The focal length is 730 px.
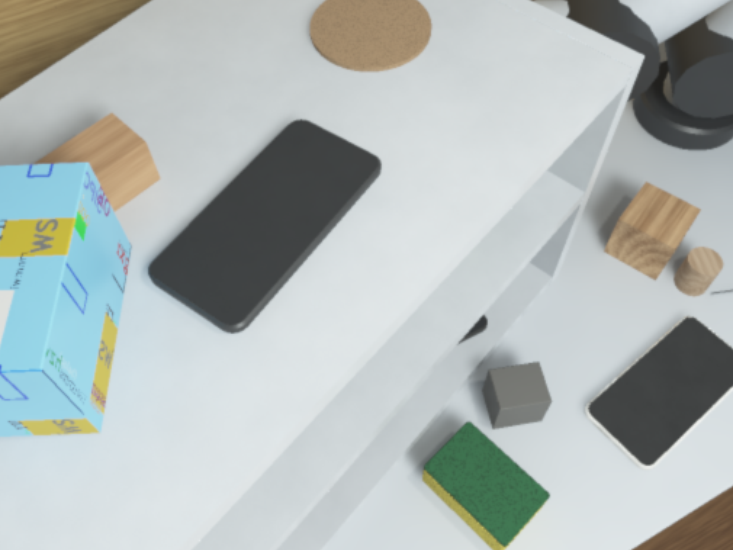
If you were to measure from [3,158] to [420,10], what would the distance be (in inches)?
12.26

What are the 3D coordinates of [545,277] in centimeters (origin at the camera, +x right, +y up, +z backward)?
(18.3, -0.3, -74.9)

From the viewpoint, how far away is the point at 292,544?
61.7 centimetres

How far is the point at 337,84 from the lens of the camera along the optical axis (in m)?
0.505

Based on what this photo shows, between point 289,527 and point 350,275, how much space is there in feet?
0.607

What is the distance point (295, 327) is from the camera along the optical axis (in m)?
0.406

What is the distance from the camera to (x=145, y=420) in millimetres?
379

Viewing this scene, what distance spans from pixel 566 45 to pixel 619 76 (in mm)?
45

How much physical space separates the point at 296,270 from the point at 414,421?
295 mm

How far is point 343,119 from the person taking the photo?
0.488m

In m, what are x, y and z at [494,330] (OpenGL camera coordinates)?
(0.125, -0.054, -0.719)

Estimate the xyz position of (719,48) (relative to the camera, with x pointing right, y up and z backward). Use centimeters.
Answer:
(36.2, 23.3, -74.8)

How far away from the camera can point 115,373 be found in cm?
39.3

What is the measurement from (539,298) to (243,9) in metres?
0.410

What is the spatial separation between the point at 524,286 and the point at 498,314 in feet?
0.142

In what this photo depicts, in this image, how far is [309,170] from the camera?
1.491 feet

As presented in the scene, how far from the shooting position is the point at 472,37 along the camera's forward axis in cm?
52.8

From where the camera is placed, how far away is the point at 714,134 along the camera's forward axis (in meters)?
0.827
